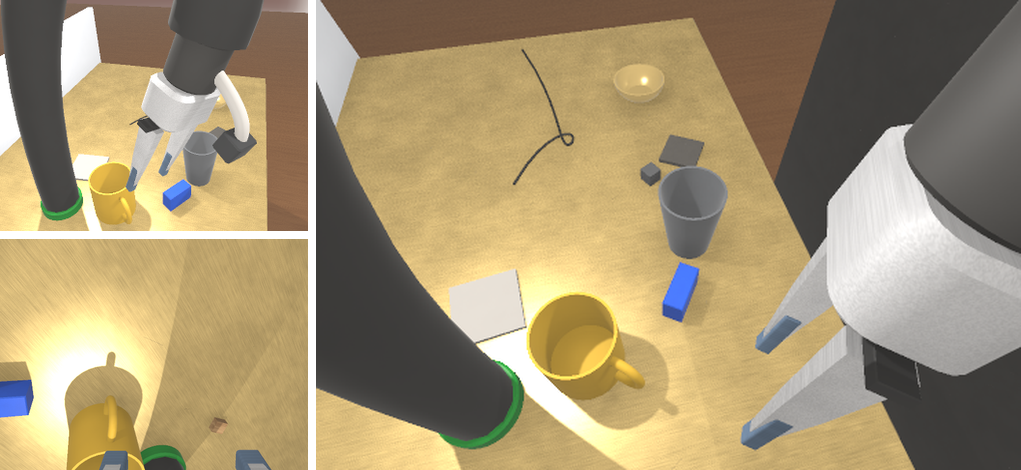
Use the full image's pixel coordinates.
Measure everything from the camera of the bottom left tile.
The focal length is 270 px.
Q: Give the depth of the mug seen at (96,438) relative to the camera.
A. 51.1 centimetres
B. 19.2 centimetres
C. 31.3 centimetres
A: C.
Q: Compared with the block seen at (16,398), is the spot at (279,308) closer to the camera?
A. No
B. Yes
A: A.
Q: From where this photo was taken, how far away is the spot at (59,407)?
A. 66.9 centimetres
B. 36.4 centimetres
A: B.
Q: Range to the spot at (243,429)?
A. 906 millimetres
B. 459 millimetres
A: B.
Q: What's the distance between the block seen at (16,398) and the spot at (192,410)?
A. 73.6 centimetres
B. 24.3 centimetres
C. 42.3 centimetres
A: B.
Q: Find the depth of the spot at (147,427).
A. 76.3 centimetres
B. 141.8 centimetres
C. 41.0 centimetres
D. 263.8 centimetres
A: C.
